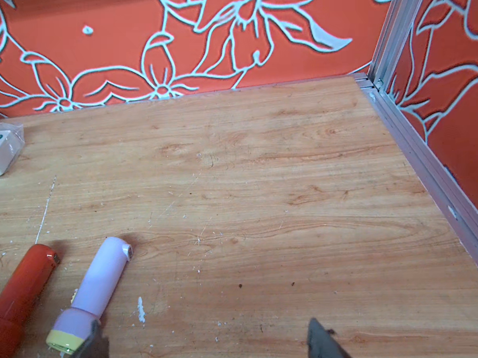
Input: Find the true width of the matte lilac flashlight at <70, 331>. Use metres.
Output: 0.035 m.
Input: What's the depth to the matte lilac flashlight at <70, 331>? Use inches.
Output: 10.2 in.
